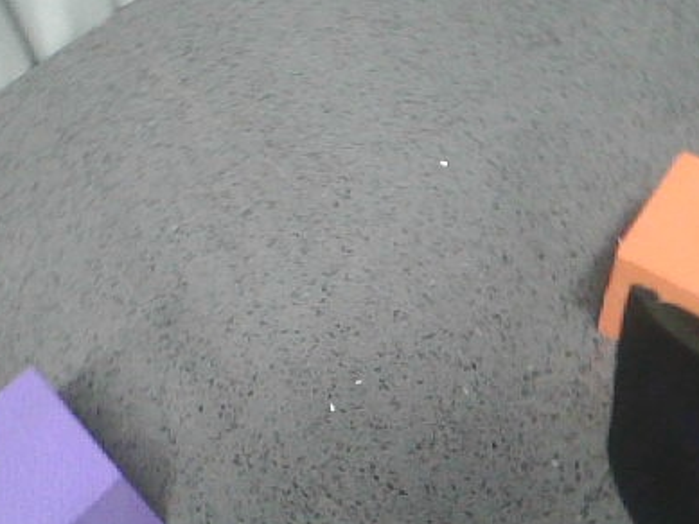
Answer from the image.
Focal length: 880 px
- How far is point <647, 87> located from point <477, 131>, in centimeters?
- 9.0 centimeters
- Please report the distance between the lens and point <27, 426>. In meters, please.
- 0.323 meters
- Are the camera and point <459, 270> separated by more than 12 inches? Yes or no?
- yes
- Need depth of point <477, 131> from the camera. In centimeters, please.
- 45.1 centimeters
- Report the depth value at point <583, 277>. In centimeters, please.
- 40.1 centimeters
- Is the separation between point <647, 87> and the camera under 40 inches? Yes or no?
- yes
